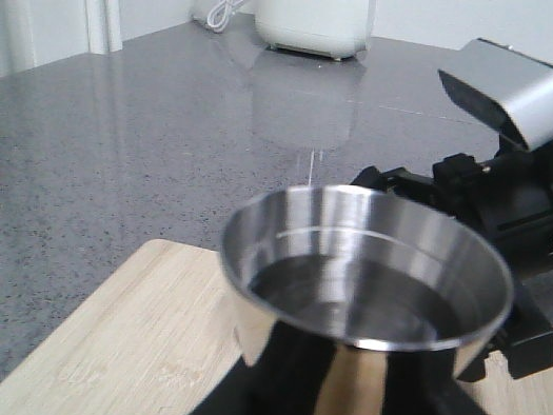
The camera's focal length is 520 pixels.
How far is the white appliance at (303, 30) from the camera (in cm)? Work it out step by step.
Physical size: about 20.0 cm
Endpoints: (257, 30), (371, 30)
Apparent size = 371 - 257 = 114 px
Depth = focal length * physical size / apparent size = 520 * 20.0 / 114 = 91.2 cm
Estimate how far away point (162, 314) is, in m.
0.271
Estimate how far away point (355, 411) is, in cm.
7.7
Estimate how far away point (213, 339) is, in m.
0.259
